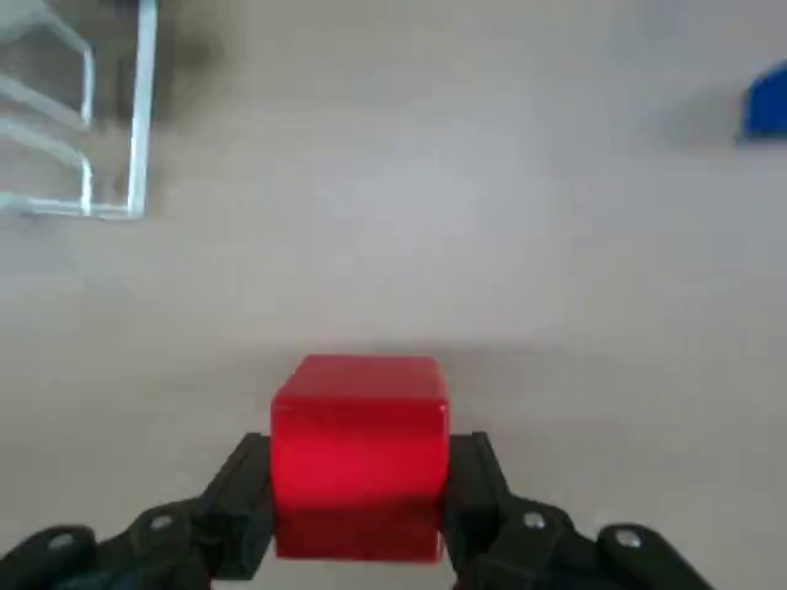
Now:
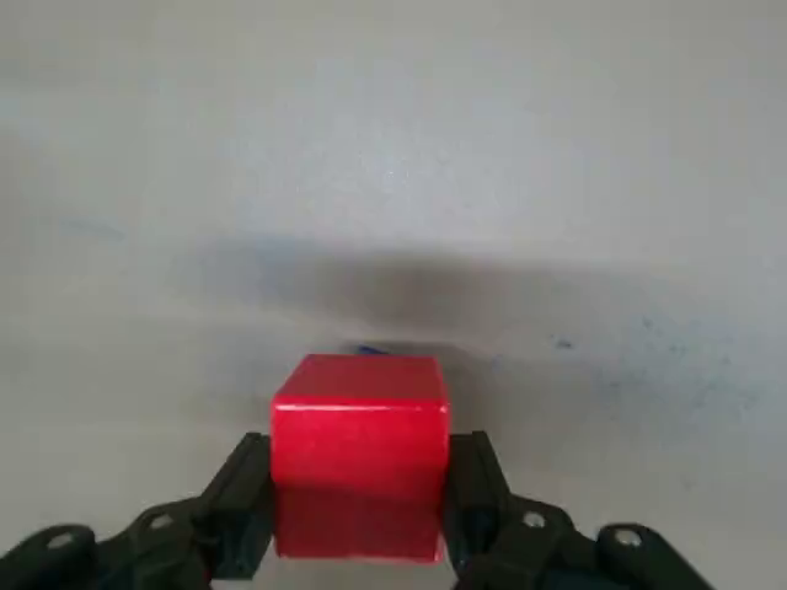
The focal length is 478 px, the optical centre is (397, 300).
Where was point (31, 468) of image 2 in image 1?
[471, 252]
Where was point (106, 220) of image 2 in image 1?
[523, 20]
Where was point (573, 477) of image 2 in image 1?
out of view
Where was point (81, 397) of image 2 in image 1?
[512, 177]
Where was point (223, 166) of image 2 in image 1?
out of view
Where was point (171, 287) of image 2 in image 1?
[583, 66]
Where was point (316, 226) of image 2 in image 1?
out of view
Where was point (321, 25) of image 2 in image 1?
out of view
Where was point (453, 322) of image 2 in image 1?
out of view
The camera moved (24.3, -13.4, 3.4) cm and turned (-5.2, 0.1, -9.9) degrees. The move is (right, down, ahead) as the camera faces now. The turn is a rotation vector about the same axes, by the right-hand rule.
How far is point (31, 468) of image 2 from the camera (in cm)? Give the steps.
Match in image 1: (471, 252)
Lens distortion: small
Without the rotation = (471, 252) rotated by (5.2, -0.1, 9.9) degrees = (482, 222)
Parallax in x = 482 - 31 = 451 px
Pixels from centre = 482 - 397 = 85 px
Depth = (focal length × move right - pixels from centre × move ahead) / parallax = (478 × 24.3 - 85 × 3.4) / 451 = (11615.4 - 289) / 451 = 11326.4 / 451 = 25.1 cm
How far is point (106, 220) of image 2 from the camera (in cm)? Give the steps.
Match in image 1: (523, 20)
Lens distortion: small
Without the rotation = (523, 20) rotated by (5.2, -0.1, 9.9) degrees = (582, -13)
Parallax in x = 582 - 106 = 476 px
Pixels from centre = 582 - 397 = 185 px
Depth = (focal length × move right - pixels from centre × move ahead) / parallax = (478 × 24.3 - 185 × 3.4) / 476 = (11615.4 - 629) / 476 = 10986.4 / 476 = 23.1 cm
